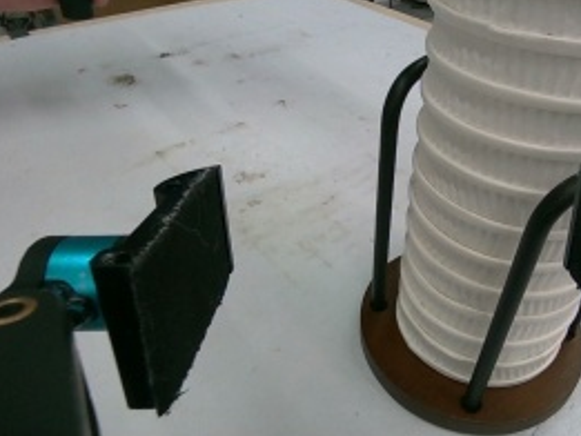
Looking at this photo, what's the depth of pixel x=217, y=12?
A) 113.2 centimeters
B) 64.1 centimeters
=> B
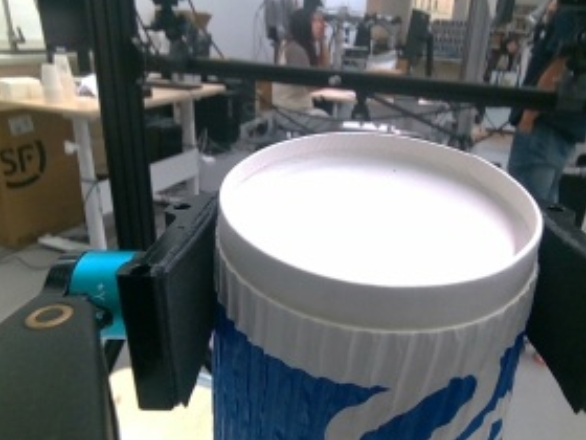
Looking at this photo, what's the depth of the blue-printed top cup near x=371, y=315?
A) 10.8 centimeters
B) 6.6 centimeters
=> B
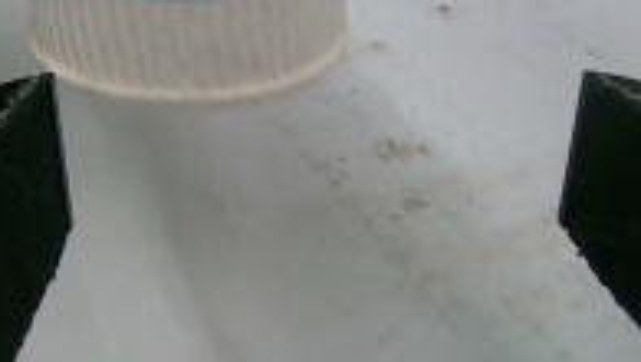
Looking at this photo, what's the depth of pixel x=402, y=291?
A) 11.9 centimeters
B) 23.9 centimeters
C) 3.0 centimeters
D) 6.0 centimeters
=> B
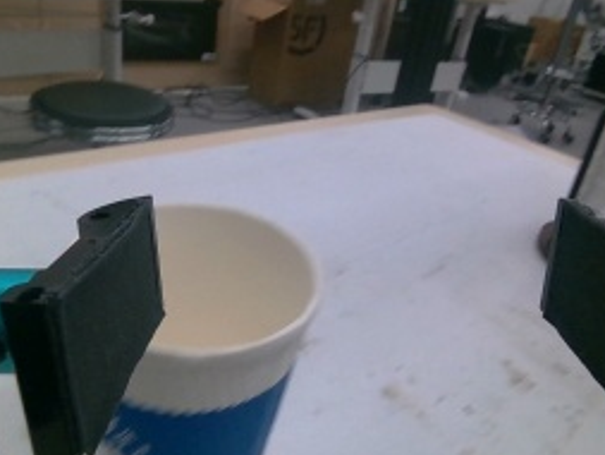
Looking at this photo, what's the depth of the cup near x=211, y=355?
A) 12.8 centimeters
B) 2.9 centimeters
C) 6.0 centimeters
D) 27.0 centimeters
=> A
